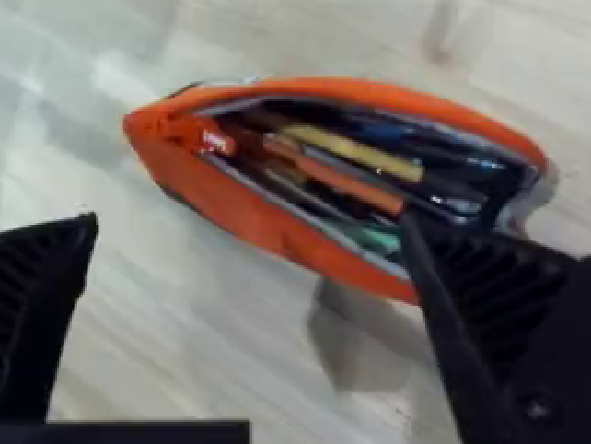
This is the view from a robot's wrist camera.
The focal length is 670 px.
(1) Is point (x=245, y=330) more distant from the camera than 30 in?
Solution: No.
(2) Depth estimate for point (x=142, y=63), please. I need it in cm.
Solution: 45.7
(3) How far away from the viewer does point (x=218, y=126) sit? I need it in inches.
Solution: 12.9
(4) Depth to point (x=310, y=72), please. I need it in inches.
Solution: 16.5
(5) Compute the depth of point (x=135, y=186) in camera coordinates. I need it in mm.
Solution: 455
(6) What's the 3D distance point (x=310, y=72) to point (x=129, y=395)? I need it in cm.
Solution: 24.3
